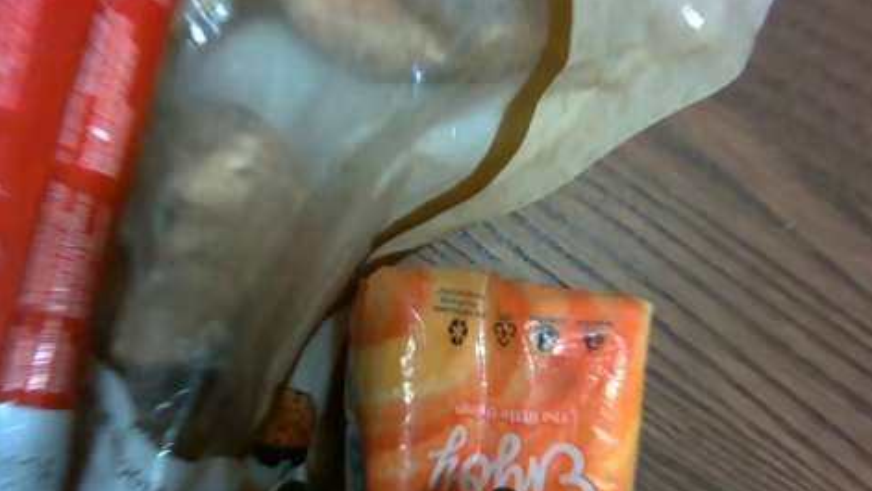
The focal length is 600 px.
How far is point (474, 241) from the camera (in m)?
0.130
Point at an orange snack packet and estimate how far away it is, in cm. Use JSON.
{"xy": [498, 362], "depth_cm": 10.2}
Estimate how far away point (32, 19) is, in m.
0.087
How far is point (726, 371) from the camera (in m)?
0.134
